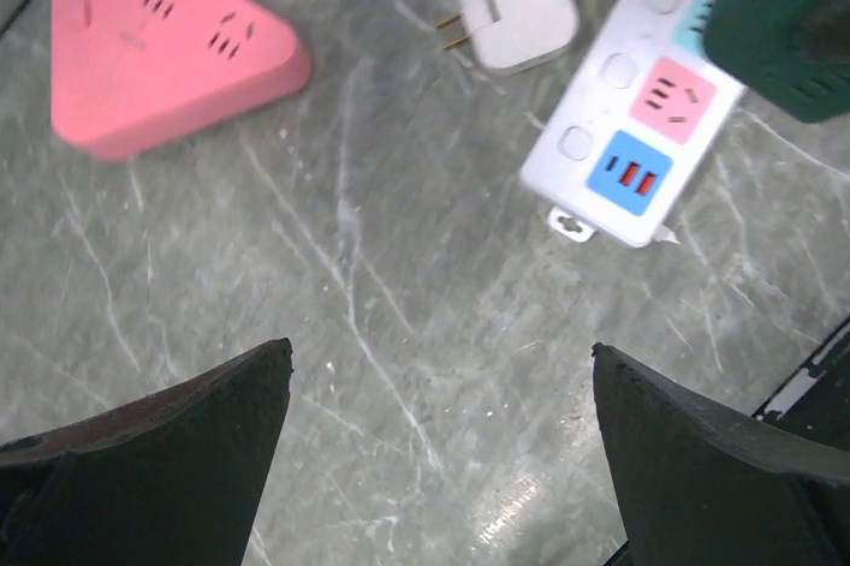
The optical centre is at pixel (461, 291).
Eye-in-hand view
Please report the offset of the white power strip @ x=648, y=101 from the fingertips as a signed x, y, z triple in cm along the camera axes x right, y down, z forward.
10.2, -11.5, 11.5
